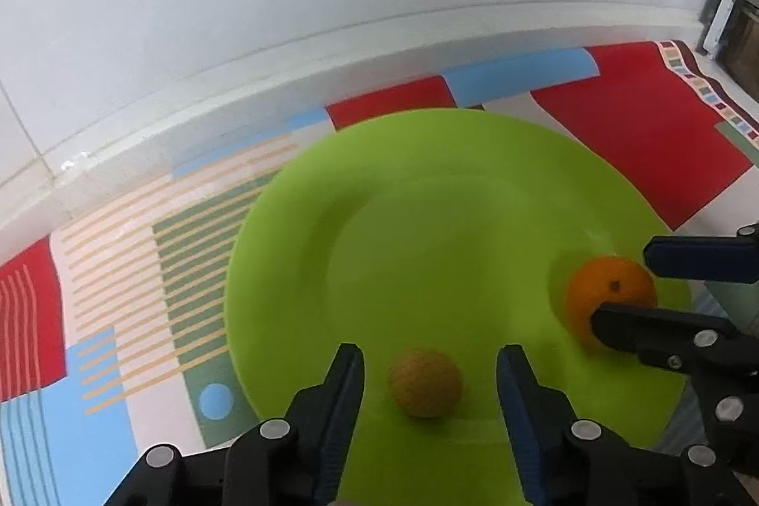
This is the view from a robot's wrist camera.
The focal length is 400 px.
Which way, closer to the camera or farther from it, must the small pale fruit at (425, 382) be carried to arrive at the green plate at (443, 230)?
farther
Picture-wise, does getting the green plate at (443, 230) to the small pale fruit at (425, 382) require moving it down or up?
down
Given a 40 mm finger opening, is the small pale fruit at (425, 382) narrow enough?
Yes
